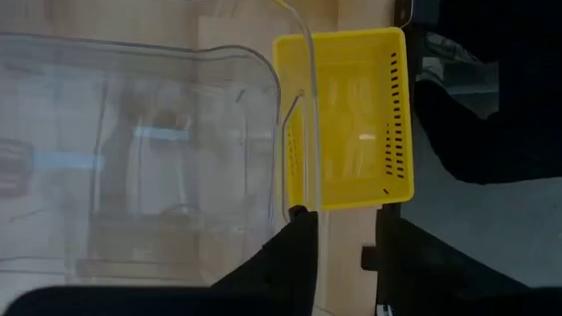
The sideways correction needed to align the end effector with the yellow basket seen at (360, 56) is 29 millimetres to the right.
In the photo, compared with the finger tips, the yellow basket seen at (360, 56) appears higher.
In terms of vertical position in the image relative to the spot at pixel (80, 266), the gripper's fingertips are further up.
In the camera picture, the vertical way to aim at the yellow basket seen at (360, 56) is up.
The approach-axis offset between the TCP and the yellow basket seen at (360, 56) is 257 millimetres.
